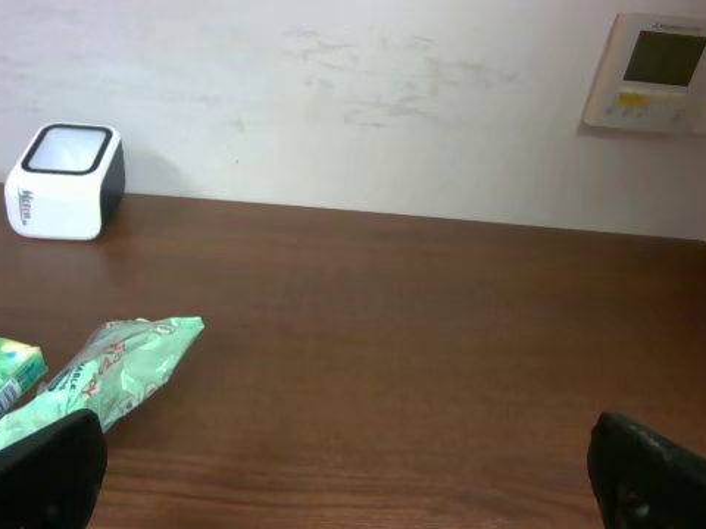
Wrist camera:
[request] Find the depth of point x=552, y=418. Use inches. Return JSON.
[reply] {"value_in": 13.6}
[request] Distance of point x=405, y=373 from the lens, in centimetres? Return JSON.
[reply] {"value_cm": 36.8}
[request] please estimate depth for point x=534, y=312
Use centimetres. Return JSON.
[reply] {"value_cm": 47.2}
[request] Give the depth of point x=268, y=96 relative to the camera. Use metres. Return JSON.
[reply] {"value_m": 0.572}
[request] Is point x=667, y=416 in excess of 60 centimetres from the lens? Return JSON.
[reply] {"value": false}
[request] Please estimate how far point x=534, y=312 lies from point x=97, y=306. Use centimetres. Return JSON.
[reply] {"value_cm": 40.1}
